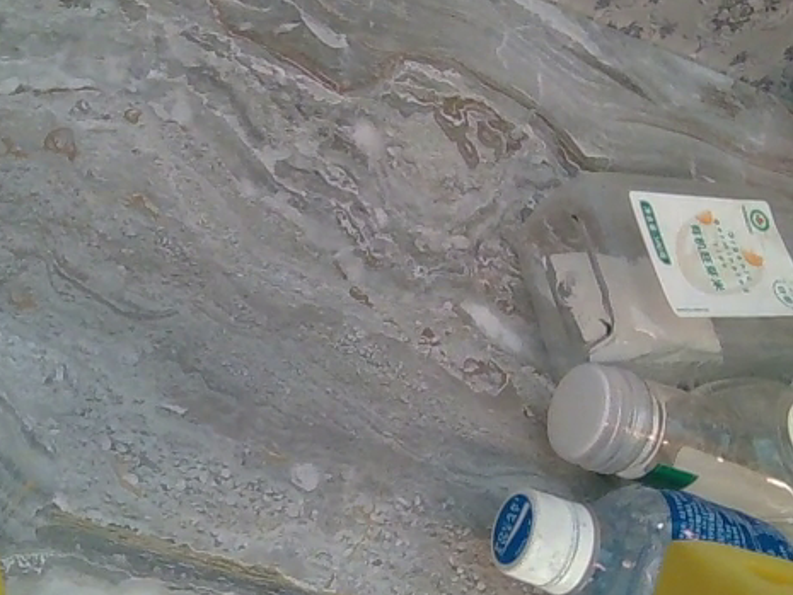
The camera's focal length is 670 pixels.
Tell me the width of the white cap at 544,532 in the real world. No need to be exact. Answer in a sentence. To grasp the white cap at 544,532, the gripper must open about 34 mm.
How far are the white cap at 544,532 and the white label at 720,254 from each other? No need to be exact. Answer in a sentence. The distance separating the white cap at 544,532 and the white label at 720,254 is roughly 164 mm.
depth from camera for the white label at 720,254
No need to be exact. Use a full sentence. The distance from the camera to the white label at 720,254 comes out to 293 mm.
